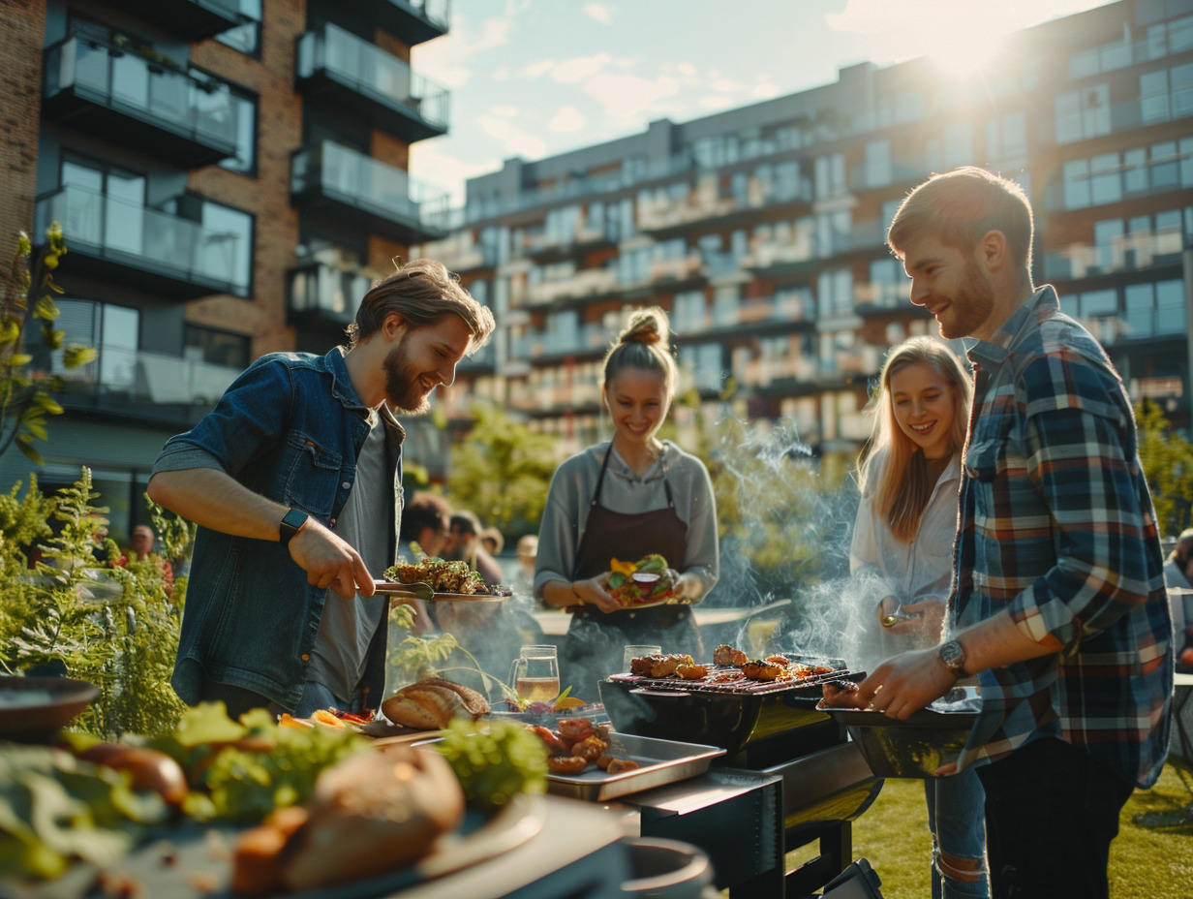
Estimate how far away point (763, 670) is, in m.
2.477
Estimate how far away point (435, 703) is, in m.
2.100
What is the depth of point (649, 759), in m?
1.856
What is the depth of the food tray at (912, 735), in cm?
190.0
